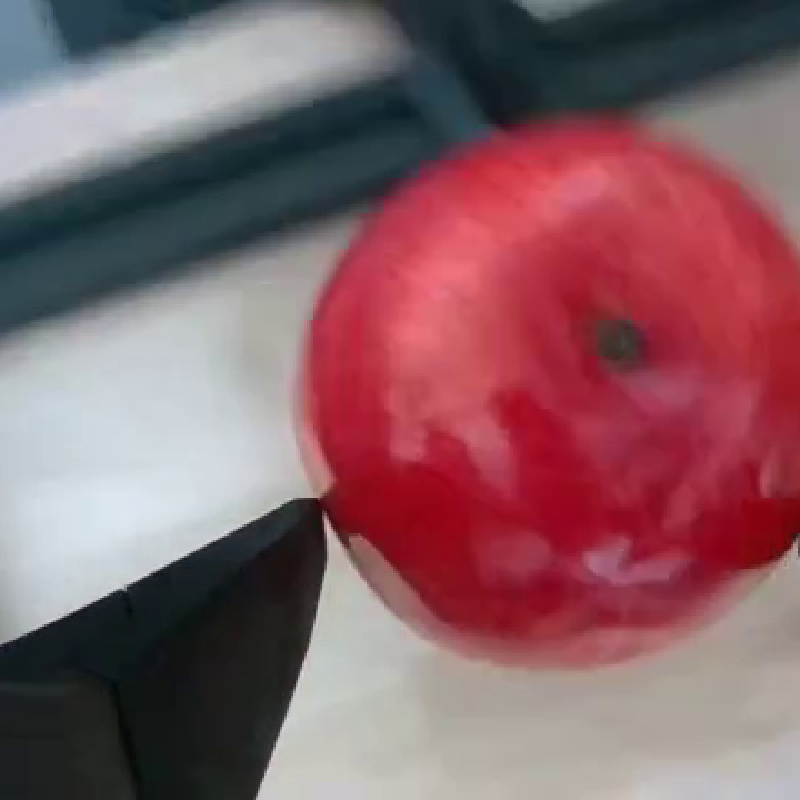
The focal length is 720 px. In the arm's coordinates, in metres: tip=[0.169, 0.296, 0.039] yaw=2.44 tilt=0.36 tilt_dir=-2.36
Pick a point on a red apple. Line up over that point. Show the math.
Red apple: at (570, 390)
Spot straight below the gripper: (564, 533)
Error right in the picture ≈ -0.001 m
Error up in the picture ≈ 0.021 m
Picture right, in the arm's axes = (cos(yaw), sin(yaw)) = (cos(2.44), sin(2.44)) = (-0.764, 0.645)
Picture up, in the arm's axes = (-sin(yaw), cos(yaw)) = (-0.645, -0.764)
Move = error right × picture right + error up × picture up = -0.001 × (-0.764, 0.645) + 0.021 × (-0.645, -0.764) = (-0.013, -0.017) m
Target = tip + move = (0.169, 0.296) + (-0.013, -0.017) = (0.156, 0.279) m
Distance to move = √((-0.013)² + (-0.017)²) = 0.021 m
Lined up before moving (within 0.02 m)? 0.021 ≥ 0.02, so no
